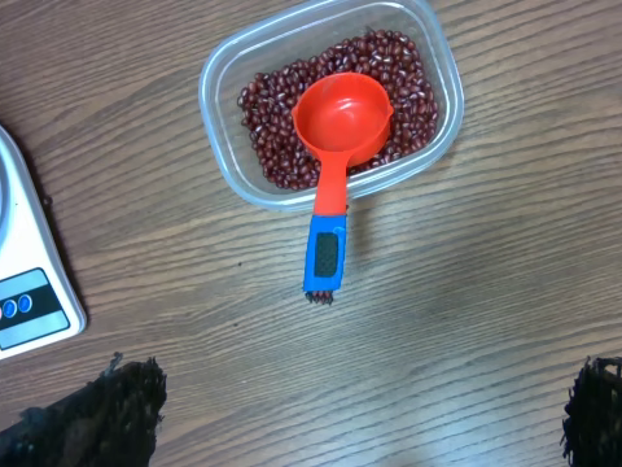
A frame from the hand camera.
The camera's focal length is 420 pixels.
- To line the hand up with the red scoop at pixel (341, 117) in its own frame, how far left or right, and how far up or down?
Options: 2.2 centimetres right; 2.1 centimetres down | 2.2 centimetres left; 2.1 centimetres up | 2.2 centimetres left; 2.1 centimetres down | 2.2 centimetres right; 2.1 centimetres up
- 2.2 centimetres left; 2.1 centimetres up
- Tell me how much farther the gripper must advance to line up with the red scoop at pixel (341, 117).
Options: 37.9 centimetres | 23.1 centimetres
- 23.1 centimetres
